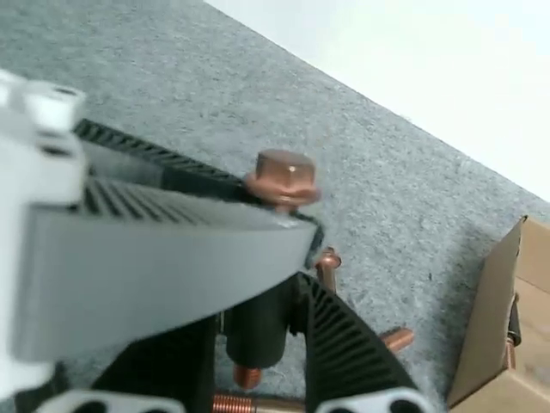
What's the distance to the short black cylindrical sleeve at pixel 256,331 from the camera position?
approx. 115 mm
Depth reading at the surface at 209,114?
approx. 365 mm
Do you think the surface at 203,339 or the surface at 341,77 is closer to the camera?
the surface at 203,339
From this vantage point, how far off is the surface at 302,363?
approx. 210 mm
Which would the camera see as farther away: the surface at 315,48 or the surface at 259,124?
the surface at 315,48
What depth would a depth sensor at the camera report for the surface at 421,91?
approx. 444 mm
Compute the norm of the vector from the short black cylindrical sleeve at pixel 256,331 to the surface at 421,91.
approx. 404 mm
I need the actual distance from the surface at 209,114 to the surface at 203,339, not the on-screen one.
approx. 301 mm
